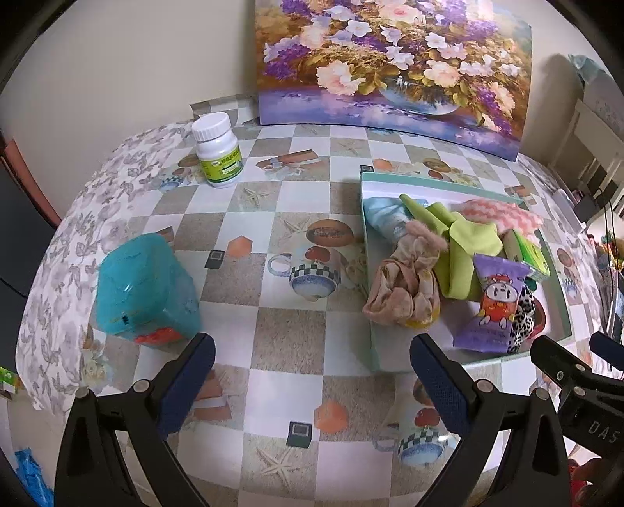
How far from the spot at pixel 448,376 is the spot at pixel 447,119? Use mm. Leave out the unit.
491

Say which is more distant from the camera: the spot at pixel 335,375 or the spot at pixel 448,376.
spot at pixel 335,375

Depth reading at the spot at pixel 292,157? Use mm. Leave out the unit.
346

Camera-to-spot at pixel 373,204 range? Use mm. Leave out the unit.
261

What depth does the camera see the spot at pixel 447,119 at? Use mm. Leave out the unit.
351

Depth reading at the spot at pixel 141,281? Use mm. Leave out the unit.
147

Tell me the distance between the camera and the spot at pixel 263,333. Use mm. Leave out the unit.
215

